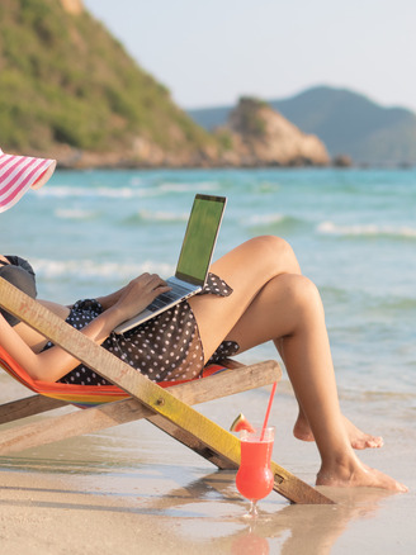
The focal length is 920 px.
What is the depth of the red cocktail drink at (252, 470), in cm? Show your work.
Opposite edges: (255, 430), (254, 515)
Physical size ~ 23.7 cm
Size in pixels = sqrt((255 - 254)**2 + (515 - 430)**2) = 85 px
Distance from the camera = focal length * physical size / size in pixels = 920 * 23.7 / 85 = 256.5 cm
